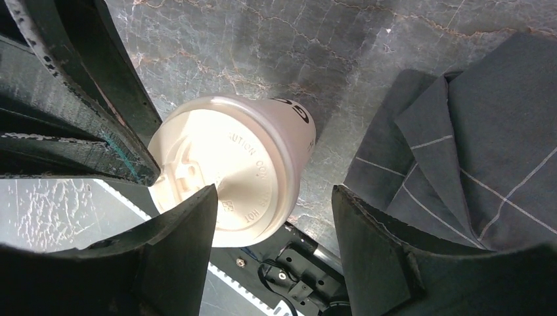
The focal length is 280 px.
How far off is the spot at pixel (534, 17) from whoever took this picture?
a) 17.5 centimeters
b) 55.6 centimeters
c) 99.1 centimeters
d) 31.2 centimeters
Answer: a
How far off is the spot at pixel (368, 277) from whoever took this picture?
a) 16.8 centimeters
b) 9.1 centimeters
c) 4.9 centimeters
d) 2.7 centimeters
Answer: b
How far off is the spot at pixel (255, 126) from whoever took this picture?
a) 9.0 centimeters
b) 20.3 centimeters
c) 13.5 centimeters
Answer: c
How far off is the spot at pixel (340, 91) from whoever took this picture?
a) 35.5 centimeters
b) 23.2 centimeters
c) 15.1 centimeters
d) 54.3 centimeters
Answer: b
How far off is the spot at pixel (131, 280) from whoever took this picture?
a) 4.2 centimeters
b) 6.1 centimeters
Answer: b
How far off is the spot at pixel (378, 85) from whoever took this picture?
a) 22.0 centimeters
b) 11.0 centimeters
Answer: a
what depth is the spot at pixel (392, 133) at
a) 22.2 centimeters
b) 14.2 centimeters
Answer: a
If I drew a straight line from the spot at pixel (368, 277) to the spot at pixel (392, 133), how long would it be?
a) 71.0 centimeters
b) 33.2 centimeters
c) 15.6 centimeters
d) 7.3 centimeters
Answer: c
